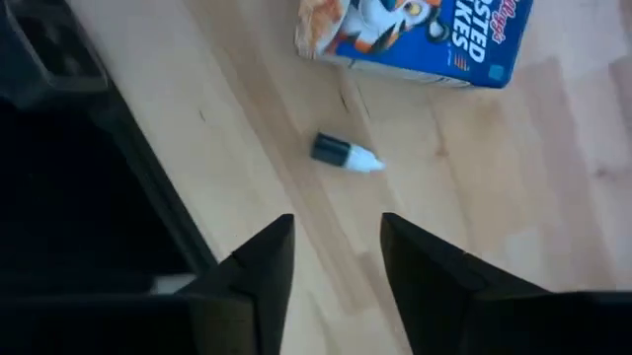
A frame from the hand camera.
**Question:** Operator here: in the gripper camera, should I jog up or down to aim at the blue box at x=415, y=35?
a: down b: up
**Answer:** b: up

**Question:** Which direction, left or right, aligns the end effector with the blue box?
a: right b: left
**Answer:** a: right

**Question:** How far is it, along the gripper's heading, from the fingertips to the tiny bottle?
a: 22.0 cm b: 4.9 cm c: 10.3 cm
**Answer:** c: 10.3 cm

**Question:** how far ahead of the gripper tips is the blue box along its axis
a: 8.7 cm b: 5.2 cm
**Answer:** a: 8.7 cm

